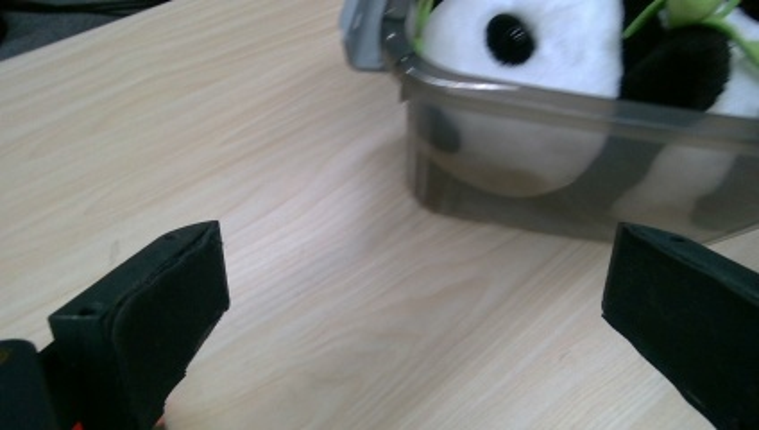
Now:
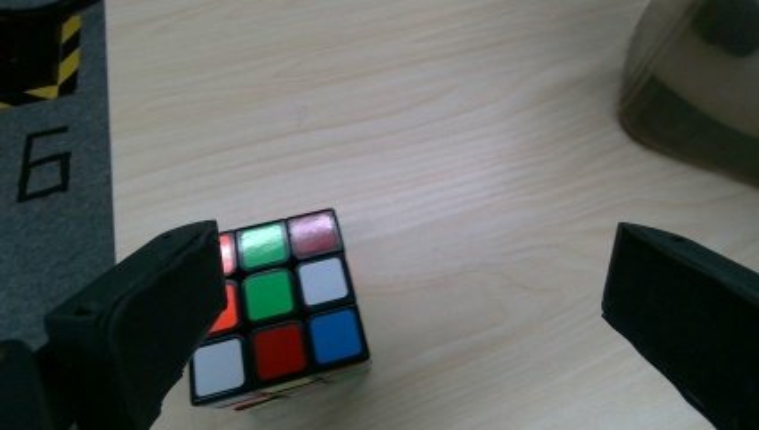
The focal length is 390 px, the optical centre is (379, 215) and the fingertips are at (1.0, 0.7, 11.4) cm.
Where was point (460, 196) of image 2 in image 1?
[268, 302]
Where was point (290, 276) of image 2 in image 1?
out of view
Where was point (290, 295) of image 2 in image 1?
out of view
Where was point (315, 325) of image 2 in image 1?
out of view
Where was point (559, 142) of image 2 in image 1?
[358, 222]
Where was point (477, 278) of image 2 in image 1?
[285, 383]
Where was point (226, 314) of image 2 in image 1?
out of view
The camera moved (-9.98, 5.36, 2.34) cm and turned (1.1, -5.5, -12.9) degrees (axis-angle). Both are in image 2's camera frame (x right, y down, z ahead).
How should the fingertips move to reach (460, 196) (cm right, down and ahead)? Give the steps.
Same point in image 1: (268, 302)
Lens distortion: small
Corrected for the turn = (268, 302) rotated by (-1.1, 5.5, 12.9) degrees = (290, 285)
Shift in x = 290 − 460 = -170 px
Pixels from centre = 290 − 379 = -89 px
Depth = (focal length × move right − pixels from centre × move ahead) / shift = (390 × (-9.98) − (-89) × 2.34) / (-170) = (-3892.2 − (-208.26)) / (-170) = -3683.94 / (-170) = 21.7 cm
Right of the camera = (x − centre x) × depth / focal length = (460 − 379) × 21.7 / 390 = 4.5 cm
Down from the camera = (y − centre y) × depth / focal length = (196 − 215) × 21.7 / 390 = -1.1 cm
From the fingertips = (right, down, depth) − fingertips = (4.5, -1.1, 21.7) − (1.0, 0.7, 11.4) = (3.5, -1.8, 10.3) cm
Between the fingers? no
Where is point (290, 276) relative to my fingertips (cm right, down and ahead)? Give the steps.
Same point in image 1: out of view, so can't triangulate
Depth by eye ≈ 13.4 cm
Right of the camera = (x − centre x) × depth / focal length = (290 − 379) × 13.4 / 390 = -3.1 cm
Down from the camera = (y − centre y) × depth / focal length = (276 − 215) × 13.4 / 390 = 2.1 cm
From the fingertips = (right, down, depth) − fingertips = (-3.1, 2.1, 13.4) − (1.0, 0.7, 11.4) = (-4.1, 1.4, 2.0) cm
Between the fingers? no
